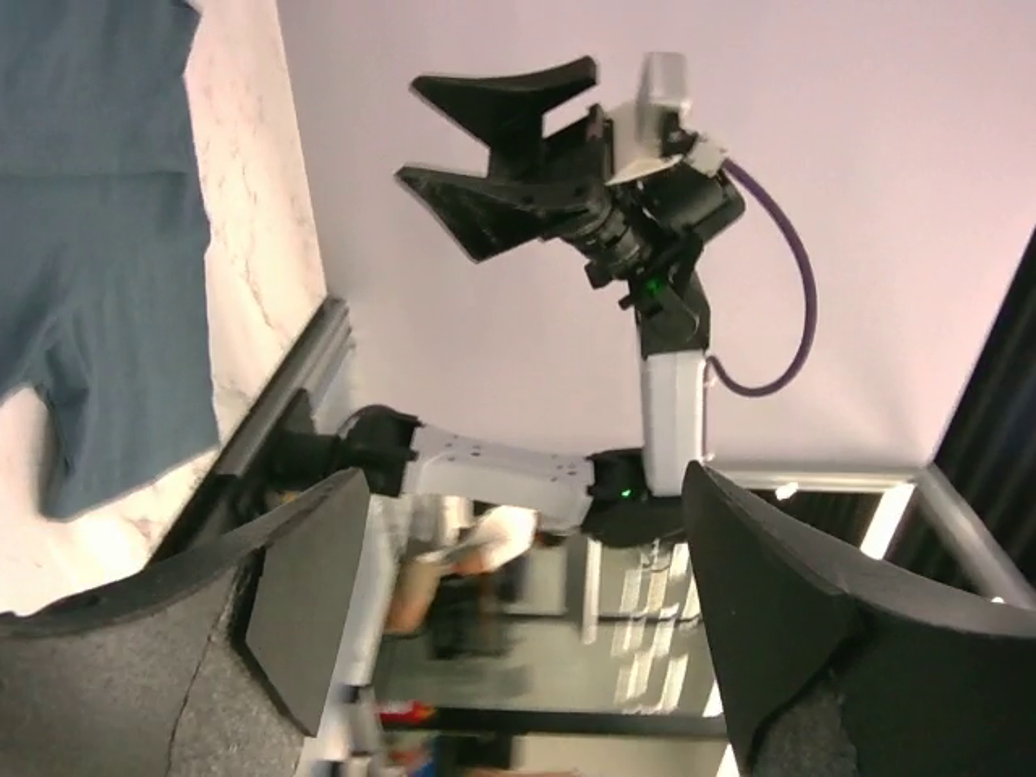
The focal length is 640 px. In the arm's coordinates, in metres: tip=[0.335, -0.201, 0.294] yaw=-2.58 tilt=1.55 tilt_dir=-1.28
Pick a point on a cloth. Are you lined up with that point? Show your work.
Cloth: pixel (102, 209)
Going straight down, the gripper lands: left of the image
Error right in the image ~ 0.153 m
Error up in the image ~ 0.232 m
Image right, in the arm's axes = (cos(yaw), sin(yaw)) = (cos(-2.58), sin(-2.58)) = (-0.846, -0.533)
Image up, in the arm's axes = (-sin(yaw), cos(yaw)) = (0.533, -0.846)
Move = error right * image right + error up * image up = 0.153 * (-0.846, -0.533) + 0.232 * (0.533, -0.846) = (-0.006, -0.278) m
Target = tip + move = (0.335, -0.201) + (-0.006, -0.278) = (0.329, -0.479) m
Length of the move = sqrt((-0.006)**2 + (-0.278)**2) = 0.278 m
Lined up (within 0.02 m)? 0.278 >= 0.02, so no
